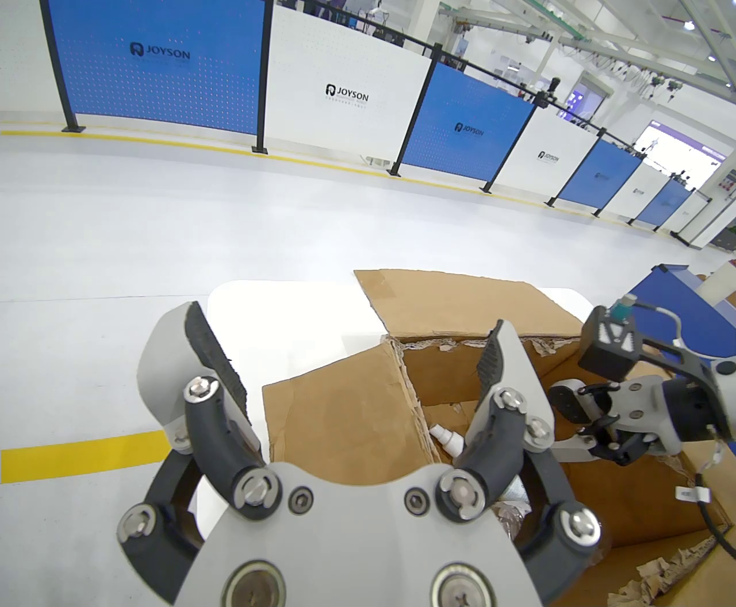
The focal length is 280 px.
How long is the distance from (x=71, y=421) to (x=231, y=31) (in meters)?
2.615

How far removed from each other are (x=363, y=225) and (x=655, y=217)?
740.0 centimetres

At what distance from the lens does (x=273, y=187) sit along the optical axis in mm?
2096

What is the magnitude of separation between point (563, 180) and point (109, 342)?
5661mm

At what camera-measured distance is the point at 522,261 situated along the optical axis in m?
2.526

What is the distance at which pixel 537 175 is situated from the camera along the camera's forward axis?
392.0 centimetres

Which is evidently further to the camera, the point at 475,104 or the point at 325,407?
the point at 475,104

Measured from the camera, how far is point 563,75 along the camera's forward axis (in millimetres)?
4868

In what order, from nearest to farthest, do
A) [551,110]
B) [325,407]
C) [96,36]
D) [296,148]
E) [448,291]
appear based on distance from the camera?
[325,407] → [448,291] → [96,36] → [296,148] → [551,110]

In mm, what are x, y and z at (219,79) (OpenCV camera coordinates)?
(-1081, -1811, 2038)

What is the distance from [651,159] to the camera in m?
4.433

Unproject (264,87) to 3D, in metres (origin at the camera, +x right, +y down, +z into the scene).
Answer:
(-0.764, -1.836, 2.178)

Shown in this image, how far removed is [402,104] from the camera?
263.6 cm

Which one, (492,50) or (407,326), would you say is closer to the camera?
(407,326)

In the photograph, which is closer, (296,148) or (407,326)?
(407,326)

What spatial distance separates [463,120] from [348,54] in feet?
4.751

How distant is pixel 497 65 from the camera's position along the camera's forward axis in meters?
4.801

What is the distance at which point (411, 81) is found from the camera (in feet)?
8.239

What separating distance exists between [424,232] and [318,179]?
3.411ft

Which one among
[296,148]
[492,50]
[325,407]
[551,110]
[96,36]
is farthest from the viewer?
[492,50]

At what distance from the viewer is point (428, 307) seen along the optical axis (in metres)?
0.291

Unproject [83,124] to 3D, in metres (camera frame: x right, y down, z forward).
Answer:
(-2.109, -1.434, 1.913)

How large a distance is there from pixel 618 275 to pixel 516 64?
4.546 meters
